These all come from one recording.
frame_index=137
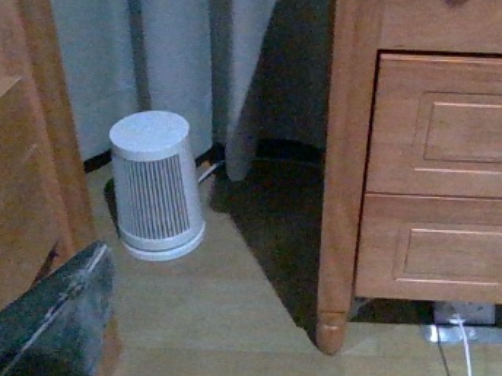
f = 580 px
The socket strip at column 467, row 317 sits 73cm from the camera.
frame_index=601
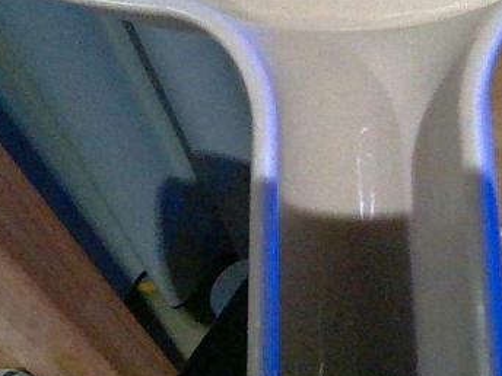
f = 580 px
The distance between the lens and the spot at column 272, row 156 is 7cm.
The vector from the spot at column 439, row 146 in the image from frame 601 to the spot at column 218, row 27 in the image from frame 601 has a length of 3cm.
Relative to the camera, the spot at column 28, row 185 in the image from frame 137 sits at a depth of 49cm.
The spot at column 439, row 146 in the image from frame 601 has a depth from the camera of 8cm.
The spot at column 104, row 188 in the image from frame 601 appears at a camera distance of 88cm.
